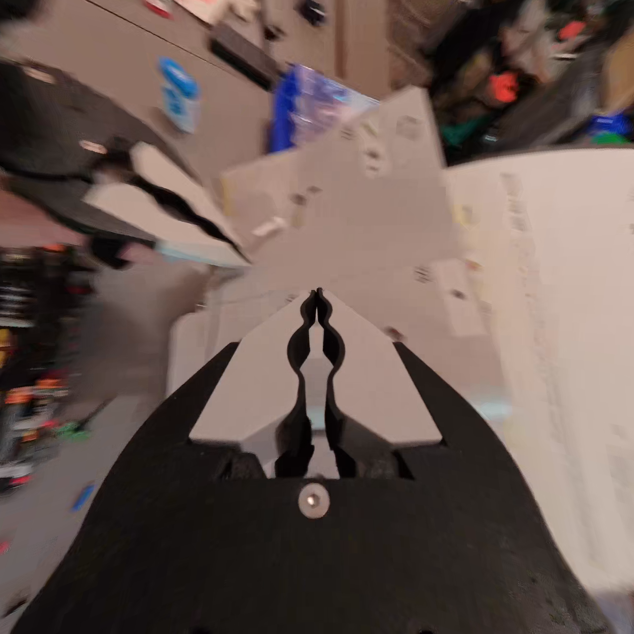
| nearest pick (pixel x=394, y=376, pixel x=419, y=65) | pixel x=394, y=376 |
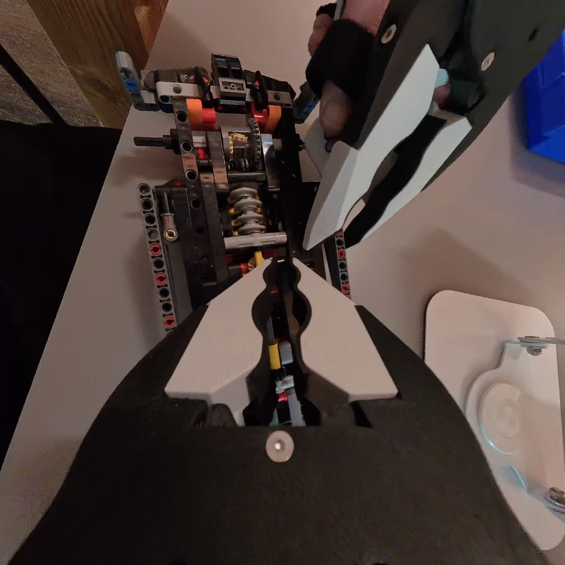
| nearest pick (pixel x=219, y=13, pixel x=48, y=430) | pixel x=48, y=430 |
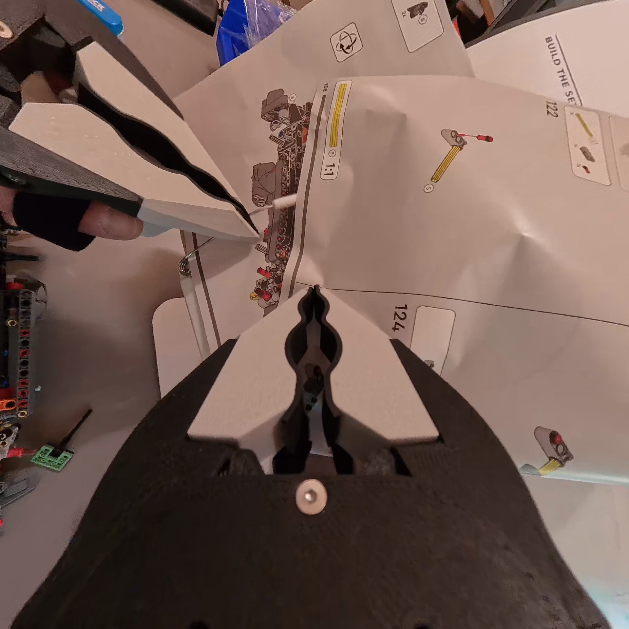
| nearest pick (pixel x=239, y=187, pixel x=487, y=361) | pixel x=487, y=361 |
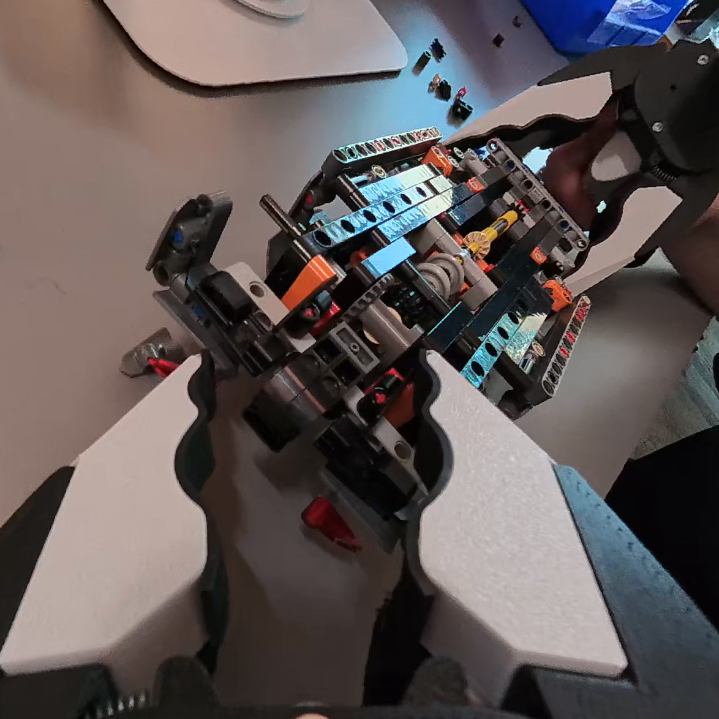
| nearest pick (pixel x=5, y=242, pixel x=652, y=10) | pixel x=5, y=242 |
